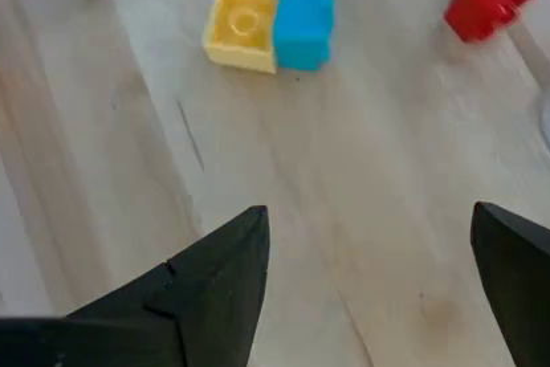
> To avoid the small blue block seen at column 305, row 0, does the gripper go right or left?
Right
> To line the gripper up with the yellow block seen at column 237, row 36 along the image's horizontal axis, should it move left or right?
Left
